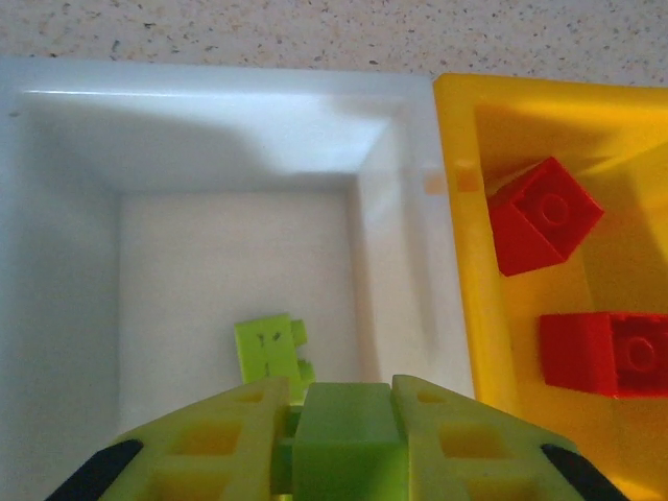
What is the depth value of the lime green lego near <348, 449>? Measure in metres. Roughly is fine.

0.07 metres.

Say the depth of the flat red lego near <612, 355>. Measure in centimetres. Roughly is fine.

15 centimetres.

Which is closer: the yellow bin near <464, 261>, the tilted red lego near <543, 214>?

The yellow bin.

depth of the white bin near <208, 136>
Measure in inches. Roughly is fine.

5 inches.

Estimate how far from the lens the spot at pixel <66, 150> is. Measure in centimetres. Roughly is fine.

12 centimetres.

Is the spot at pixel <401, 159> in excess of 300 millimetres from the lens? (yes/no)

No.

